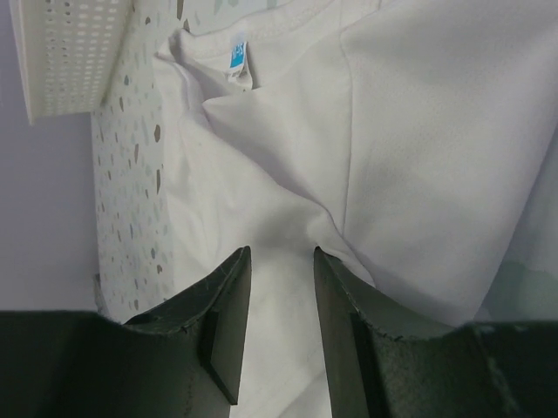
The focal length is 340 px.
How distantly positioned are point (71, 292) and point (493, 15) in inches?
34.40

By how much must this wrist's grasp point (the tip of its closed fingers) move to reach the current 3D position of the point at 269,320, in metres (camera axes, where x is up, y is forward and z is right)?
(-0.036, 0.023, -0.007)

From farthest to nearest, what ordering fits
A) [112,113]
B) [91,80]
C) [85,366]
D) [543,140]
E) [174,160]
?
1. [112,113]
2. [91,80]
3. [174,160]
4. [543,140]
5. [85,366]

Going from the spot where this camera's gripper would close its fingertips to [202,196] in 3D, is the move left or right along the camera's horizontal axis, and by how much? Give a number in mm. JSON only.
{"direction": "left", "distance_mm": 49}

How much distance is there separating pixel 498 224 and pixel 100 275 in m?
0.754

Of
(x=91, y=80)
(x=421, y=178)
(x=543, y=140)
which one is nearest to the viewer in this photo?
(x=543, y=140)

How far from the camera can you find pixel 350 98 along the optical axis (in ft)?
0.405

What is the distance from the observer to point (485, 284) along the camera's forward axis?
0.098 metres

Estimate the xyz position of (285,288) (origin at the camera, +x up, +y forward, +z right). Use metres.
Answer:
(-0.036, 0.165, 0.000)

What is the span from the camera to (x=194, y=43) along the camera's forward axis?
8.36 inches

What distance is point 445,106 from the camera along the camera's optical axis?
9.9 centimetres

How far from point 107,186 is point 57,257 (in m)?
0.295

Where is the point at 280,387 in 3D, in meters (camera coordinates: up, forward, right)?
(-0.087, 0.171, -0.003)

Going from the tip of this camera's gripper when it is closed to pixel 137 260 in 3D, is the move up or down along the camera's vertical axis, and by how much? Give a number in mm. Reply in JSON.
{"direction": "down", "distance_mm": 40}

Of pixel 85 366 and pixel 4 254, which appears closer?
pixel 85 366

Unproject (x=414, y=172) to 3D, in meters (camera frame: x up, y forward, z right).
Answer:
(0.013, 0.109, 0.041)

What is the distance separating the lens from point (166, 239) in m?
0.323

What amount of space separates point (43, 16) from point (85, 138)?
14.61 inches

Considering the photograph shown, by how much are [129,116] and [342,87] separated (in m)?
0.316

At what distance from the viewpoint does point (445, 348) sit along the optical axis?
38 millimetres

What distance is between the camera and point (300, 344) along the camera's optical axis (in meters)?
0.161

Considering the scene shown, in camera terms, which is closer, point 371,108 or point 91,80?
point 371,108

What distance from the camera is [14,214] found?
0.611 metres

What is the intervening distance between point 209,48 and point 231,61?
0.027 metres

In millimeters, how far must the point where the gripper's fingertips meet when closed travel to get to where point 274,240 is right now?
16

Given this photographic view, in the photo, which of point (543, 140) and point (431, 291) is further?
point (431, 291)

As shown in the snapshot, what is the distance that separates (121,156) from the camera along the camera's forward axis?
423 millimetres
